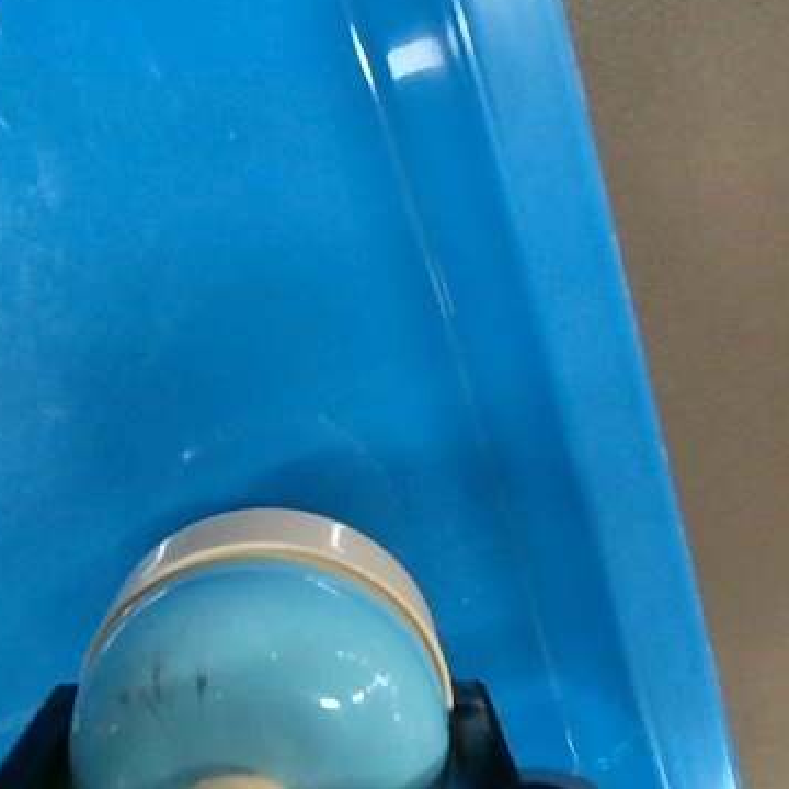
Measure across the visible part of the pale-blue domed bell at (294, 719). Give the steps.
Actual size ≈ 5.5 cm
Endpoints: (73, 719), (450, 719)
Apparent size = 450 − 73 = 377 px
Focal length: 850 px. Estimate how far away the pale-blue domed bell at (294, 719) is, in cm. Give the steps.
Distance from the camera = focal length × actual size ÷ apparent size = 850 × 5.5 ÷ 377 = 12.4 cm
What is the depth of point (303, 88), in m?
0.14
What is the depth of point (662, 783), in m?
0.16
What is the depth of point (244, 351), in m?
0.16
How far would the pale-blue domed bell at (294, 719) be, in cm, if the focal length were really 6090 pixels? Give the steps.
Distance from the camera = focal length × actual size ÷ apparent size = 6090 × 5.5 ÷ 377 = 88.8 cm
